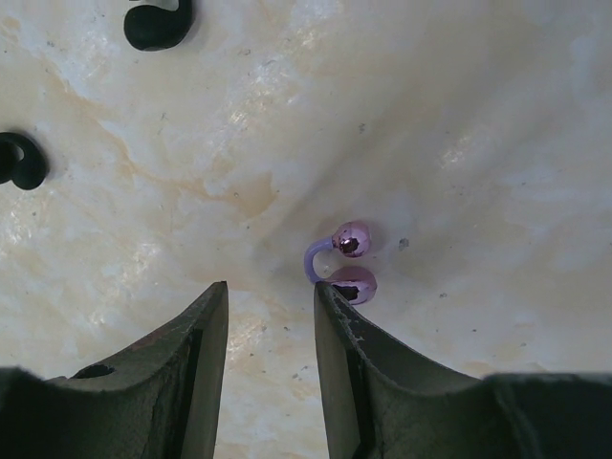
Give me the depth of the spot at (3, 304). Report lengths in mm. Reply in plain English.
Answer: Looking through the camera, the spot at (3, 304) is about 212 mm away.
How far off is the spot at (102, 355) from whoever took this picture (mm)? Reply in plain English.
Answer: From the viewpoint of this photo, the spot at (102, 355) is 213 mm away.
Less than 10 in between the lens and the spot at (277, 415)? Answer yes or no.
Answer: yes
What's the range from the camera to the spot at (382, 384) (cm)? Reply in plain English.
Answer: The spot at (382, 384) has a depth from the camera of 6.2 cm.
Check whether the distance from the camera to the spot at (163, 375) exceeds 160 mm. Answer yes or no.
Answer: no
